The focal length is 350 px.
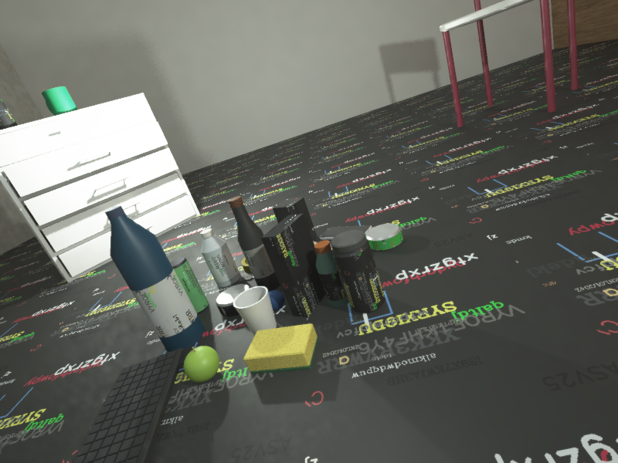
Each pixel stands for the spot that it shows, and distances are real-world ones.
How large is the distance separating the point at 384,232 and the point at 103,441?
662 mm

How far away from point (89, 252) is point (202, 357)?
116.3 cm

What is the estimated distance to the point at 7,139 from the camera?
1.292m

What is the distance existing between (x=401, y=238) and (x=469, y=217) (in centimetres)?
17.5

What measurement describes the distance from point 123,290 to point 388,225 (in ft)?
2.891

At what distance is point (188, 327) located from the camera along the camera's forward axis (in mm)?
729

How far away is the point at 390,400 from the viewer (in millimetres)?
466

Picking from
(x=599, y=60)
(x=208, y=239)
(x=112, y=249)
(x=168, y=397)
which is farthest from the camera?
(x=599, y=60)

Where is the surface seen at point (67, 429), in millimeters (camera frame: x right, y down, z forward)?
(-422, 347, 621)

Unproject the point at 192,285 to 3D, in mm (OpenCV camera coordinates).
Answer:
(-272, 128, 832)

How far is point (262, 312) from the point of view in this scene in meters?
0.661

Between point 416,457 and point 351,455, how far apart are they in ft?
0.243

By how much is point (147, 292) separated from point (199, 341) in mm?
153

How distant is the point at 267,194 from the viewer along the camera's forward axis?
68.27 inches

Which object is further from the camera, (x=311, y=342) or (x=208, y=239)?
(x=208, y=239)

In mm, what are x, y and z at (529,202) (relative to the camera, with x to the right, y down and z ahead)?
(513, -67, 826)

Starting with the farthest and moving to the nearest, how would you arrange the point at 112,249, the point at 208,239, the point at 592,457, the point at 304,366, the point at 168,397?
the point at 208,239
the point at 112,249
the point at 168,397
the point at 304,366
the point at 592,457

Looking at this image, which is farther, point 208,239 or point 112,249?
point 208,239

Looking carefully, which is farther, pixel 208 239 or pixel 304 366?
pixel 208 239

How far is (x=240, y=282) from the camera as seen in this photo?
933 mm

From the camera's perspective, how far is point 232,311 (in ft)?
2.555

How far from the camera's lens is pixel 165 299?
0.695m

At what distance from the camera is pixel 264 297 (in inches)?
25.95
